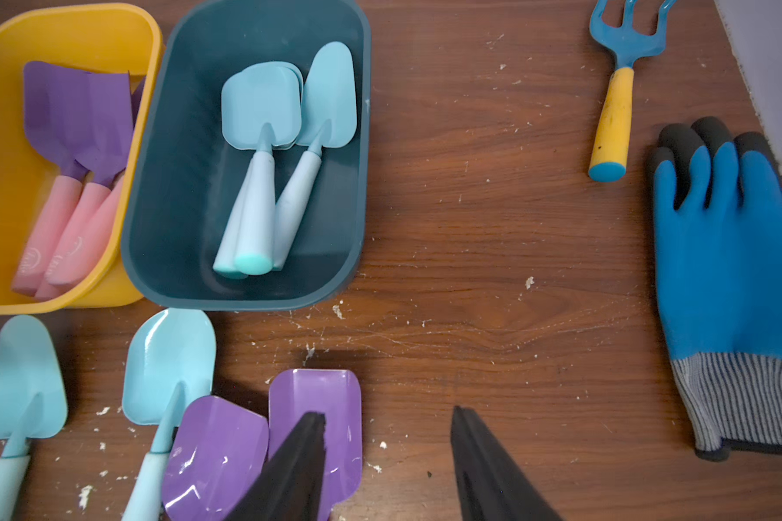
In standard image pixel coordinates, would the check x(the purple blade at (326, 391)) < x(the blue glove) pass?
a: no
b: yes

b

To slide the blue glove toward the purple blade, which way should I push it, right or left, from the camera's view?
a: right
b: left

b

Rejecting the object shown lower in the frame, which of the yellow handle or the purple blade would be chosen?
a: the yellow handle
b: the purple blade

a

